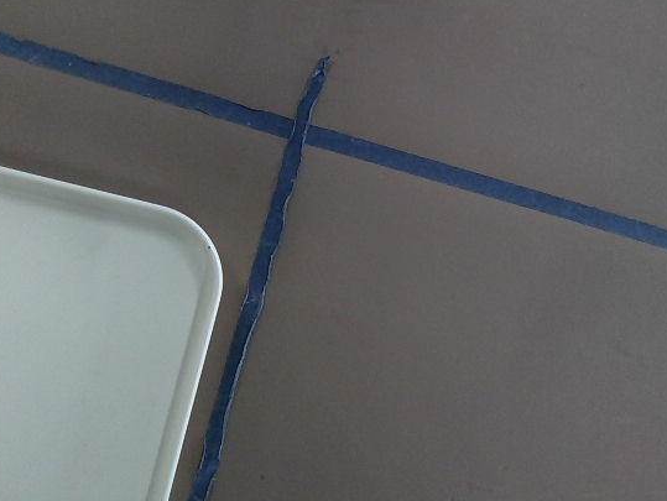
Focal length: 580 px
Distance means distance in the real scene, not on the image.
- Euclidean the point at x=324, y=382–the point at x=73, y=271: 5.0 inches.
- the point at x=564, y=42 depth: 11.6 inches.
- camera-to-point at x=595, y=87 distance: 11.6 inches.
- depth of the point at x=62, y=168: 10.6 inches.
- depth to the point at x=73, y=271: 10.5 inches.
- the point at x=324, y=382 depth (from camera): 11.0 inches.
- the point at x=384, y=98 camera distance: 11.2 inches.
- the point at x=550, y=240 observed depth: 11.5 inches.
